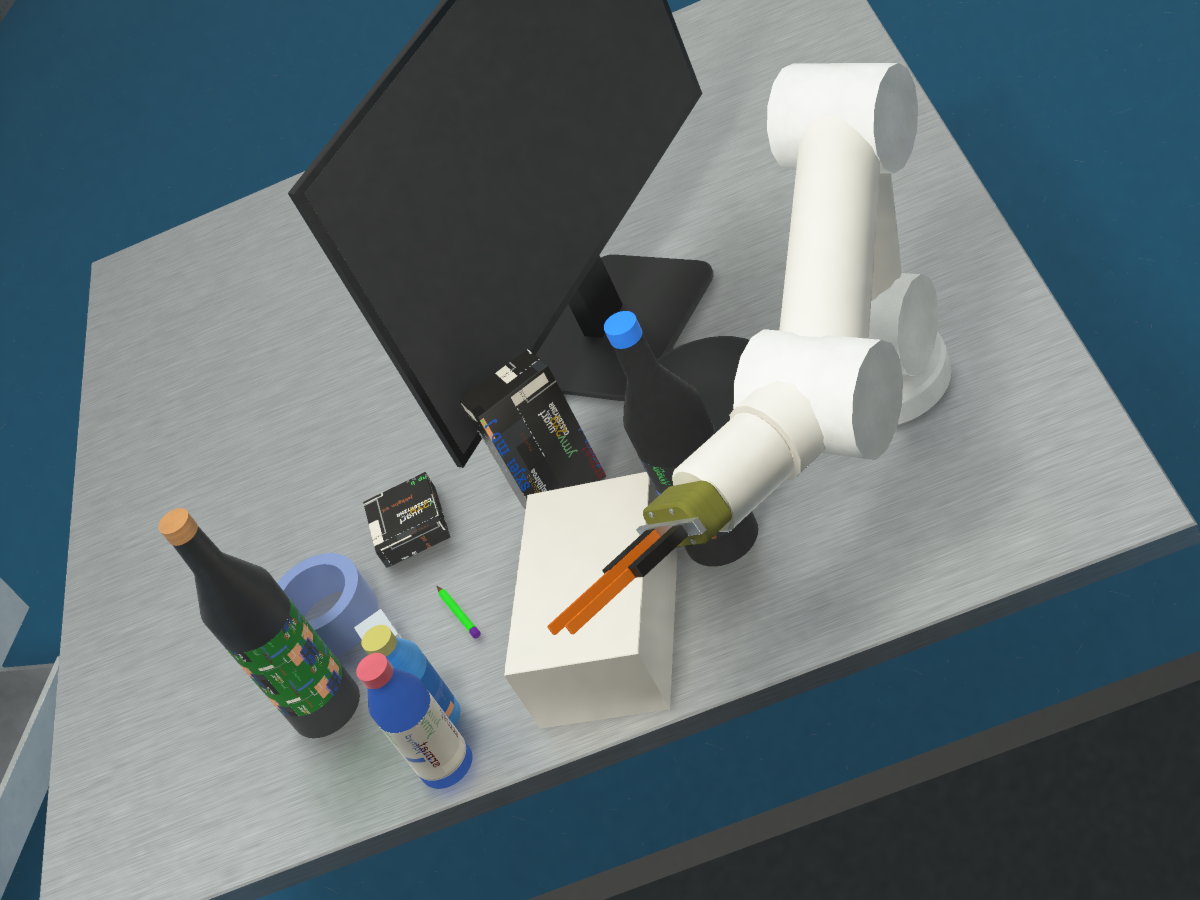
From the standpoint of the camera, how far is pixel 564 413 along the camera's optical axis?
171.2 centimetres

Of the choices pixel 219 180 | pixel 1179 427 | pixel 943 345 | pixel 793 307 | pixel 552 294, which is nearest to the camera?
pixel 793 307

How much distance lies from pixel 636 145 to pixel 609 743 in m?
0.72

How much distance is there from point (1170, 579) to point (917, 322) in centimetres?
90.1

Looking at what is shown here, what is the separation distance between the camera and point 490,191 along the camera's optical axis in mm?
1705

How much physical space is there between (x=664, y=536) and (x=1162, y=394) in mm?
1507

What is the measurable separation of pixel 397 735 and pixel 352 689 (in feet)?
0.59

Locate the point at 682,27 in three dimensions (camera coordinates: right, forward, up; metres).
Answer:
(0.115, 2.333, 0.588)

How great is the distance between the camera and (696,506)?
1.30 metres

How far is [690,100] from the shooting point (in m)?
2.00

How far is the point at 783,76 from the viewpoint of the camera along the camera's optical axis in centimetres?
156.3

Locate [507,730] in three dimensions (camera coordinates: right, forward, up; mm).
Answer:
(-88, 1601, -268)

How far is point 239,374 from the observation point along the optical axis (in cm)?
215.0

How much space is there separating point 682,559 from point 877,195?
412 millimetres

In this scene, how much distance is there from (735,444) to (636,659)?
0.861 feet

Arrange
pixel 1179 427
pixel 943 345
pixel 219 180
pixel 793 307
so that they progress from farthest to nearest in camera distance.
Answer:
1. pixel 219 180
2. pixel 1179 427
3. pixel 943 345
4. pixel 793 307

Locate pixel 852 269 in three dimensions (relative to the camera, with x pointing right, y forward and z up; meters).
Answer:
(0.216, 1.431, 0.154)

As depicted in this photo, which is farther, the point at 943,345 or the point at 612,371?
the point at 612,371

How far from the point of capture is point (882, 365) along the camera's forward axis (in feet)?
4.50

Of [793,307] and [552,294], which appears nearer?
[793,307]

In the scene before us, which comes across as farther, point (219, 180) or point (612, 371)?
point (219, 180)

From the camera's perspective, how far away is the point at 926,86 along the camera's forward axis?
3.29m

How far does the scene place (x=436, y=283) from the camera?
1651mm
